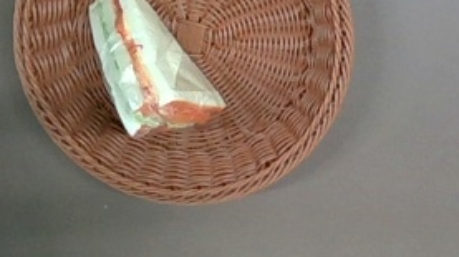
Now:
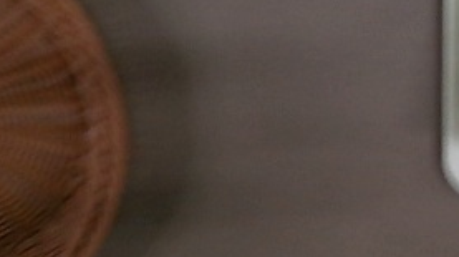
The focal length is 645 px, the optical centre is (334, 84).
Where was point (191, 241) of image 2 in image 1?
[374, 140]
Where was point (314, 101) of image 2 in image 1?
out of view
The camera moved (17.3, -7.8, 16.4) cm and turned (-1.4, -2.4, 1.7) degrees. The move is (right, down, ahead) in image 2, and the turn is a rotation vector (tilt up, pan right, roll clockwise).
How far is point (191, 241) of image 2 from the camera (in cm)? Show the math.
Match in image 1: (374, 140)
Lens distortion: small
Without the rotation = (374, 140) rotated by (1.4, 2.4, -1.7) degrees = (403, 123)
Disparity in x = 403 - 191 = 212 px
Pixels from centre = 403 - 334 = 69 px
Depth = (focal length * move right - pixels from centre * move ahead) / disparity = (645 * 17.3 - 69 * 16.4) / 212 = (11158.5 - 1131.6) / 212 = 10026.9 / 212 = 47.3 cm
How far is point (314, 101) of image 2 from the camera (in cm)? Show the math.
Match in image 1: out of view, so can't triangulate
Depth by eye ~ 45.7 cm
